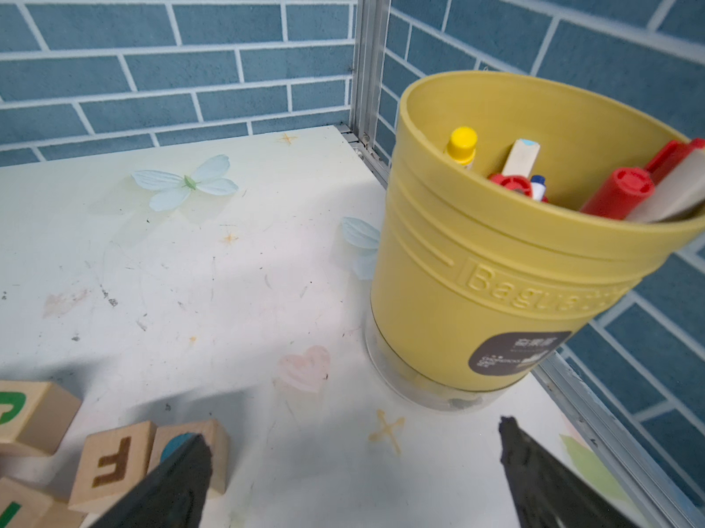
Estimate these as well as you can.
### how far apart the yellow cup at x=516, y=284 and the surface at x=617, y=263
1.1 in.

### how far apart the surface at x=297, y=354 and the surface at x=587, y=164
8.0 in.

### how far apart the surface at x=392, y=26 and the surface at x=464, y=491
18.2 in.

### how far apart the surface at x=507, y=207 and the surface at x=470, y=306
1.7 in.

